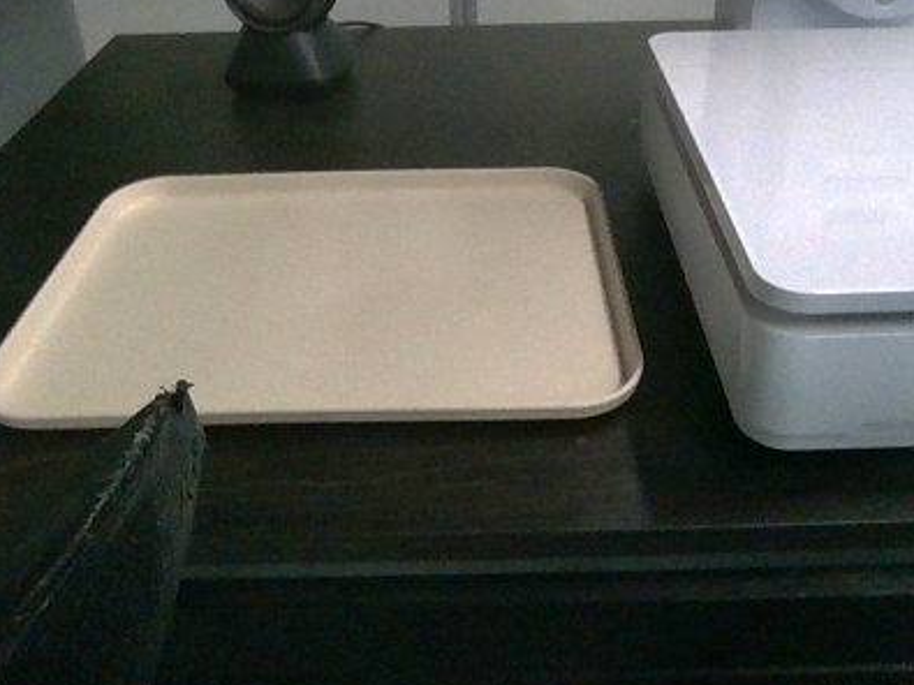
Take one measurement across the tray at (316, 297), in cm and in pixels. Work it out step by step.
True size: about 30.5 cm
Opposite edges: (31, 303), (624, 291)
Size in the image = sqrt((624 - 31)^2 + (303 - 291)^2) = 593 px
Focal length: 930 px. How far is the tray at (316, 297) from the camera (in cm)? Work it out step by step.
Depth = focal length * true size / size in the image = 930 * 30.5 / 593 = 47.8 cm
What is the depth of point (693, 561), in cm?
35.9
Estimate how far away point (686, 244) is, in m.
0.46
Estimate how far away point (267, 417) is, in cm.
40.5
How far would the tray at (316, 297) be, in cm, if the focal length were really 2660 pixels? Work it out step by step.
Depth = focal length * true size / size in the image = 2660 * 30.5 / 593 = 136.8 cm
